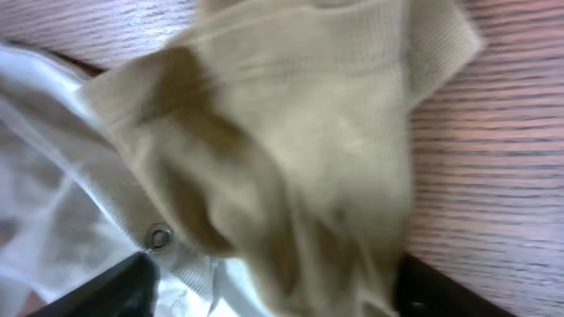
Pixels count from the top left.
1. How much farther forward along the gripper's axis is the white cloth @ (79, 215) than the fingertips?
0.027 m
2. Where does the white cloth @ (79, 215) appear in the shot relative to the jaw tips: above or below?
Above
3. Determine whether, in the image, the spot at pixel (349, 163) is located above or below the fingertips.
Above
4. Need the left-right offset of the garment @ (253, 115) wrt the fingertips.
0.007 m to the left
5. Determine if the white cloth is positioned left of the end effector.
Yes
